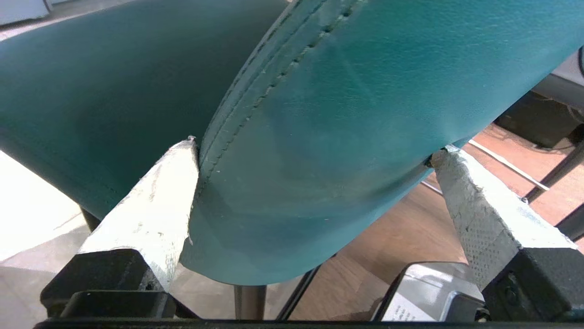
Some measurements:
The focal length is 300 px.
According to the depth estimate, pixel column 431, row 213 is 42.9 inches from the camera.
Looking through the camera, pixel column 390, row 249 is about 37.1 inches away.
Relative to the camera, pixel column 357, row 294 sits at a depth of 32.1 inches.
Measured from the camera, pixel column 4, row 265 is 27.2 inches away.
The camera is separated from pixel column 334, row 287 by 32.0 inches.
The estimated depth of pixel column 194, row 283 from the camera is 29.3 inches.
